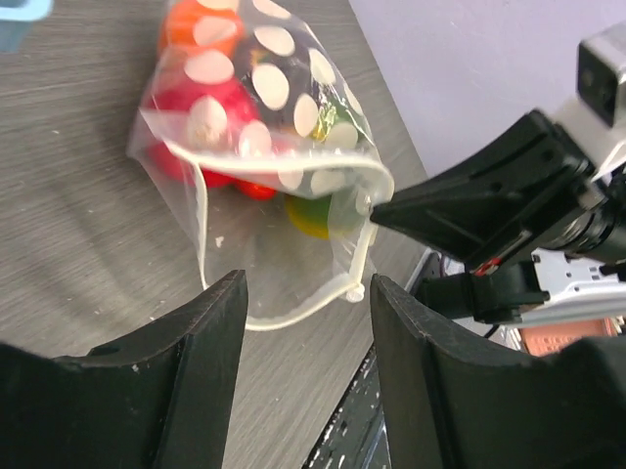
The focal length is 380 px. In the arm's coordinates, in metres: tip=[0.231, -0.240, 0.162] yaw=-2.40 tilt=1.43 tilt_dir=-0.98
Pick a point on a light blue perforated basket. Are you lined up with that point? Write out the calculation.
Light blue perforated basket: pixel (18, 21)
Spot straight below the gripper: (133, 336)
Offset right in the picture ≈ -0.113 m
Offset up in the picture ≈ 0.099 m
Picture right, in the arm's axes = (cos(yaw), sin(yaw)) = (cos(-2.40), sin(-2.40)) = (-0.737, -0.675)
Picture up, in the arm's axes = (-sin(yaw), cos(yaw)) = (0.675, -0.737)
Move = offset right × picture right + offset up × picture up = -0.113 × (-0.737, -0.675) + 0.099 × (0.675, -0.737) = (0.150, 0.003) m
Target = tip + move = (0.231, -0.240) + (0.150, 0.003) = (0.381, -0.237) m
Length of the move = √(0.150² + 0.003²) = 0.150 m
Lined up (within 0.02 m)? 0.150 ≥ 0.02, so no
